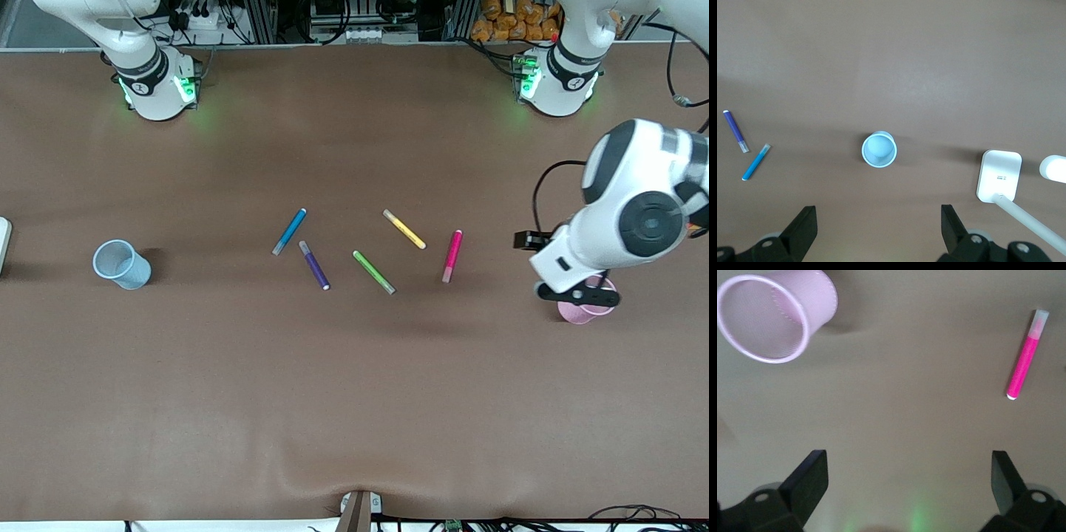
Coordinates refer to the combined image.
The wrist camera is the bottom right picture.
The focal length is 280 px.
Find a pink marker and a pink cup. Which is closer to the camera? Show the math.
Pink marker: pixel (1025, 363), depth ≈ 37.5 cm
Pink cup: pixel (770, 312), depth ≈ 33.8 cm
Compare the depths: 33.8 < 37.5
Answer: pink cup
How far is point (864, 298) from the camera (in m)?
0.351
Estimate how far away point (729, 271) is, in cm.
34.2
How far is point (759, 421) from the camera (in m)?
0.458
